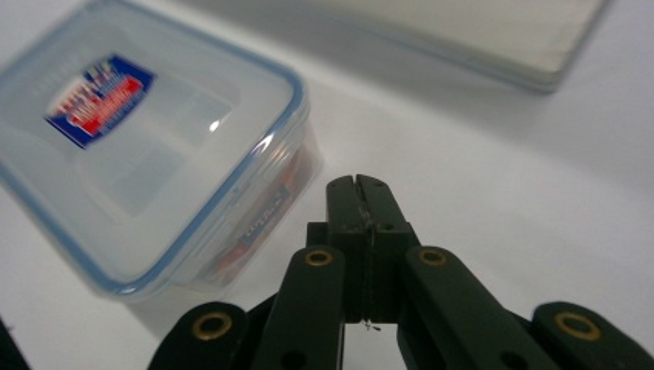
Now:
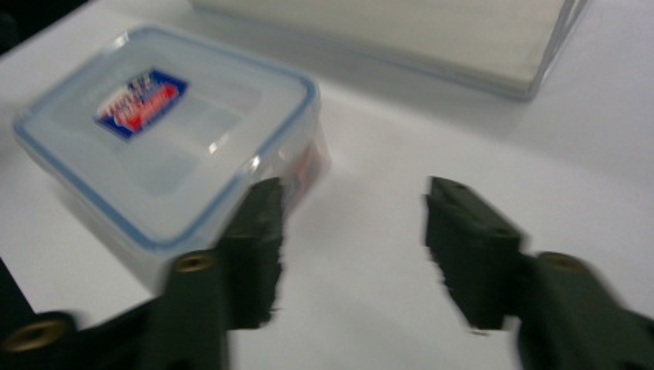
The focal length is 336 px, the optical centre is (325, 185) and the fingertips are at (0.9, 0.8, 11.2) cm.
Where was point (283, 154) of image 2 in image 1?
[267, 167]
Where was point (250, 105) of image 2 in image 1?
[228, 106]
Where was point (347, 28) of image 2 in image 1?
out of view
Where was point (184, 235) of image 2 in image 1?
[150, 271]
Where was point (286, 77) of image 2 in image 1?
[269, 72]
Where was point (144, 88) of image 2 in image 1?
[103, 79]
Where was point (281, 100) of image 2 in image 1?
[264, 101]
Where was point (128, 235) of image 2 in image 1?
[85, 270]
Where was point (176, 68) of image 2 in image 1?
[140, 54]
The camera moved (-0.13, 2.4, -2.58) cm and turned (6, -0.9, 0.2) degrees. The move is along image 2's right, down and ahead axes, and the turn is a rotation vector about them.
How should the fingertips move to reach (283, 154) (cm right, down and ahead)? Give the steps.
Match in image 1: (267, 167)
Lens distortion: small
Corrected for the turn = (267, 167) rotated by (-6, 0.9, -0.2) degrees = (272, 202)
Disparity in y = 202 - 154 = 48 px
Pixels from centre = 202 - 185 = 17 px
Depth = (focal length * move down - pixels from centre * move ahead) / disparity = (336 * 2.4 - 17 * (-2.58)) / 48 = (806.4 - (-43.86)) / 48 = 850.26 / 48 = 17.7 cm
Right of the camera = (x - centre x) * depth / focal length = (283 - 325) * 17.7 / 336 = -2.2 cm
Down from the camera = (y - centre y) * depth / focal length = (154 - 185) * 17.7 / 336 = -1.6 cm
From the fingertips = (right, down, depth) - fingertips = (-2.2, -1.6, 17.7) - (0.9, 0.8, 11.2) = (-3.1, -2.4, 6.5) cm
Between the fingers? no
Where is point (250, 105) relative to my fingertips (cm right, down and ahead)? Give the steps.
Match in image 1: (228, 106)
Lens distortion: small
Corrected for the turn = (228, 106) rotated by (-6, 0.9, -0.2) degrees = (235, 143)
Disparity in y = 143 - 105 = 38 px
Pixels from centre = 143 - 185 = -42 px
Depth = (focal length * move down - pixels from centre * move ahead) / disparity = (336 * 2.4 - (-42) * (-2.58)) / 38 = (806.4 - 108.36) / 38 = 698.04 / 38 = 18.4 cm
Right of the camera = (x - centre x) * depth / focal length = (250 - 325) * 18.4 / 336 = -4.1 cm
Down from the camera = (y - centre y) * depth / focal length = (105 - 185) * 18.4 / 336 = -4.4 cm
From the fingertips = (right, down, depth) - fingertips = (-4.1, -4.4, 18.4) - (0.9, 0.8, 11.2) = (-5.0, -5.2, 7.2) cm
Between the fingers? no
